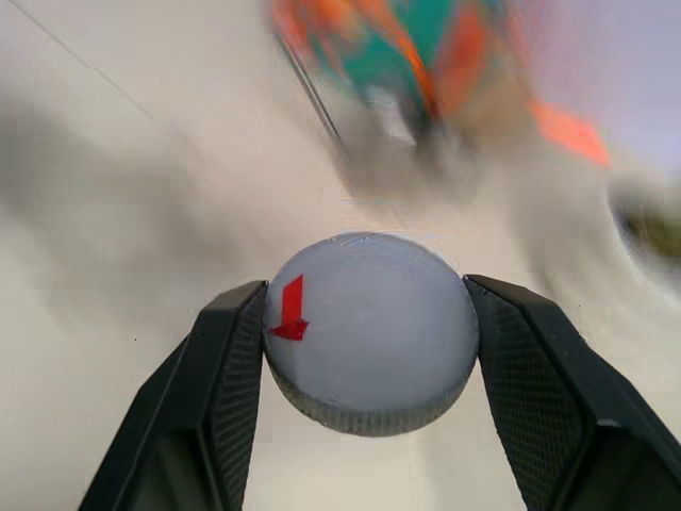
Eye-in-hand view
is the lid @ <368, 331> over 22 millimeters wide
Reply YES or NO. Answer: YES.
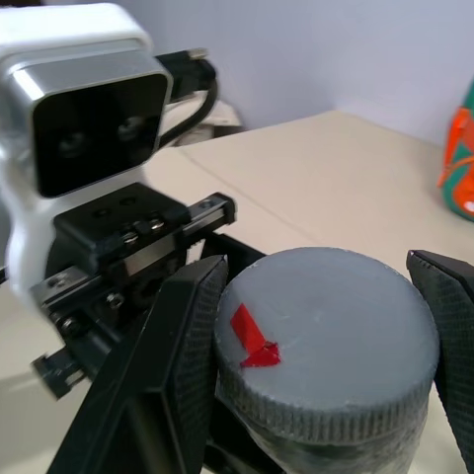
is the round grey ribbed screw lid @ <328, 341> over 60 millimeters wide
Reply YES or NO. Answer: NO.
